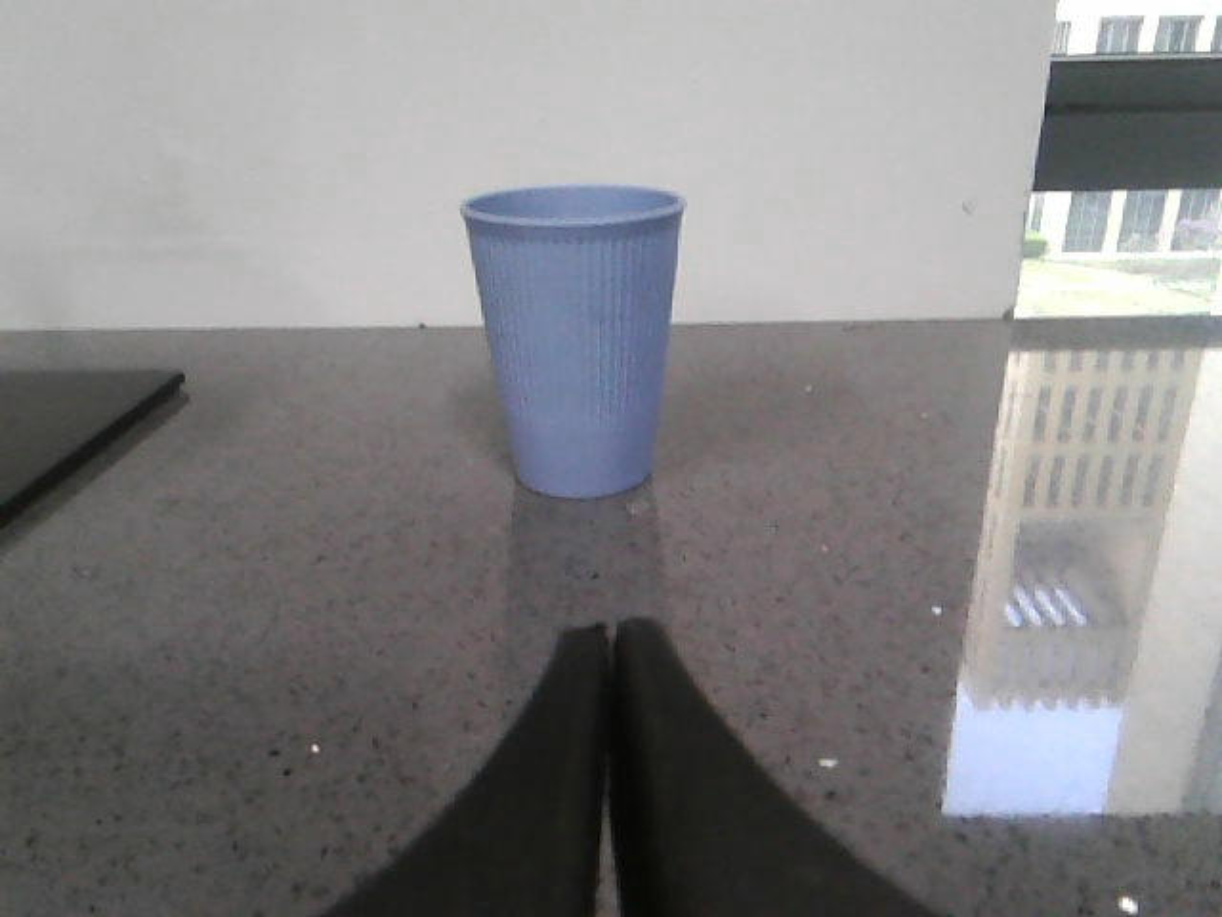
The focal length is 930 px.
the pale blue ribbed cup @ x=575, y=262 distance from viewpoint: 30.5 cm.
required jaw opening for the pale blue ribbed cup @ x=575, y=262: 6.5 cm.
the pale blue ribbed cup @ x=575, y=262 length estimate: 12.2 cm.
